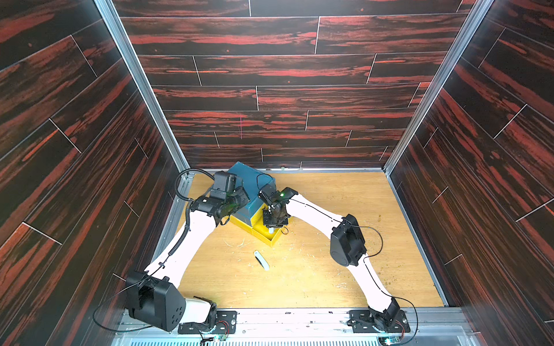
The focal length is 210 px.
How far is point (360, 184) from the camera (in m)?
1.176
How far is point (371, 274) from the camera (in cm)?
61.9
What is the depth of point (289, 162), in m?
1.234
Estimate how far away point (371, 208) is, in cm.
107.1
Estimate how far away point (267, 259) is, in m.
0.902
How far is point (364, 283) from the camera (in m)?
0.620
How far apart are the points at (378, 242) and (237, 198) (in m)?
0.666
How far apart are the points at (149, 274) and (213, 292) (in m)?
0.466
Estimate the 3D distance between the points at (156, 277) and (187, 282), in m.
0.485
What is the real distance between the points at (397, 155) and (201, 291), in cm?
116.2
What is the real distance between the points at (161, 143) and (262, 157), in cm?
51.2
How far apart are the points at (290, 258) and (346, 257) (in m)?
0.371
